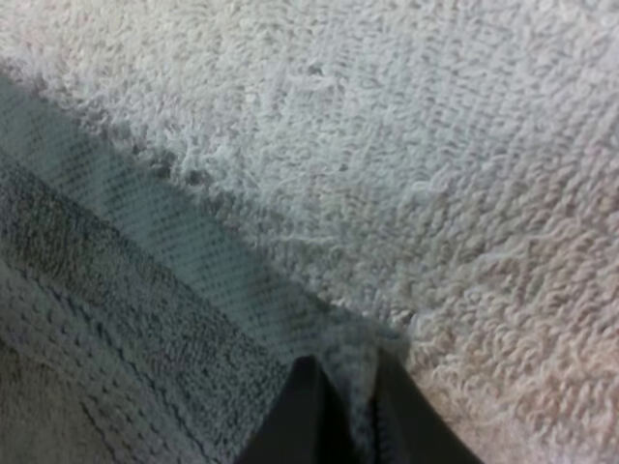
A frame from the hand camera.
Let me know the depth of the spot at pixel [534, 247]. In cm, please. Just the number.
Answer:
10.6
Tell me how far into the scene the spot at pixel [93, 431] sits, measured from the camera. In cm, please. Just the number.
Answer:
14.7
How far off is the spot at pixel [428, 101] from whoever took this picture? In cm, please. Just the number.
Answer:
10.6
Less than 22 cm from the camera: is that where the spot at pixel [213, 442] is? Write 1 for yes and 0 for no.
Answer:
1
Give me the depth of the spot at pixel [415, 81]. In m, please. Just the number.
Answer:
0.106
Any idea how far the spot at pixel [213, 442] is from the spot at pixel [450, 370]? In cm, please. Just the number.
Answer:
5.5
